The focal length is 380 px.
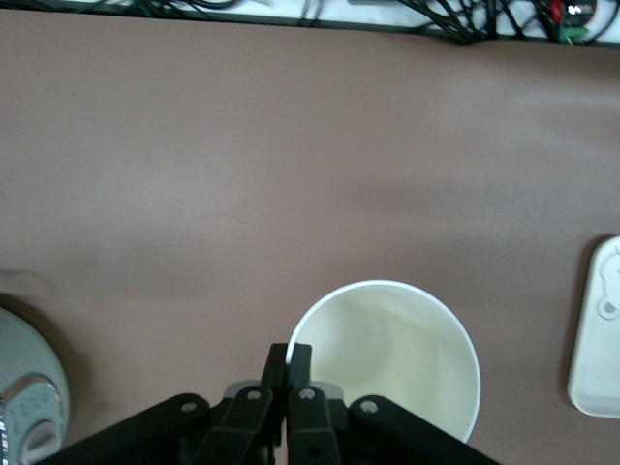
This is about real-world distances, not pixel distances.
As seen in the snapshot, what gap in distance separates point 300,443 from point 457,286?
398 mm

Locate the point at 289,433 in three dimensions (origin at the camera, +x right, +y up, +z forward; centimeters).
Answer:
(-0.6, -5.0, 9.4)

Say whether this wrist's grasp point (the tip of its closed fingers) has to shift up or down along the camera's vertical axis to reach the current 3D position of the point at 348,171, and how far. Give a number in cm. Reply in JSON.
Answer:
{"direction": "up", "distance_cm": 13.6}

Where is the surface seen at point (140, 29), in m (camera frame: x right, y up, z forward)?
(-0.189, 0.227, 0.408)

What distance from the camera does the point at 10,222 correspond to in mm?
428

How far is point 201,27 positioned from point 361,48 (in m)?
0.178

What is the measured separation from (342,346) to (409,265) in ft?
0.809

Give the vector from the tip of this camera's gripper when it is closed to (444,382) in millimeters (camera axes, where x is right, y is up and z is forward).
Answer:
(71, -5, 8)

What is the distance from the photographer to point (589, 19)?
413 mm

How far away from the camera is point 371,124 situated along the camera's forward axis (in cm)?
42.4

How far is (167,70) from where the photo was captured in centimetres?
41.3

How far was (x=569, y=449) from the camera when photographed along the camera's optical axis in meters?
0.470

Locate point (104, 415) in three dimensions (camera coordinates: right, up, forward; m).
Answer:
(-0.255, -0.218, 0.455)

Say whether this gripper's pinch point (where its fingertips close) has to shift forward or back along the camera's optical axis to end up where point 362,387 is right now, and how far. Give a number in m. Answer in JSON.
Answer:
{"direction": "forward", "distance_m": 0.054}

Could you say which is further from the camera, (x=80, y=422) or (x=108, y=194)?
(x=80, y=422)

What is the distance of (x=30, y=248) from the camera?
0.431 m

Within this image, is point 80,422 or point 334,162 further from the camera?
point 80,422

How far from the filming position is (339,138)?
425 millimetres

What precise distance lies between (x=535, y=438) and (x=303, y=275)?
1.176 ft

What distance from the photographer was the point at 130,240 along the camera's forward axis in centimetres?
43.3

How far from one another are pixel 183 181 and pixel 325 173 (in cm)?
16.1

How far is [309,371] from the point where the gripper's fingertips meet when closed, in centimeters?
2.9

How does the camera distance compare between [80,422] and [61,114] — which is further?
[80,422]

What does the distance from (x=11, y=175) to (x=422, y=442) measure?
50.9cm

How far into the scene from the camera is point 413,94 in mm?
421
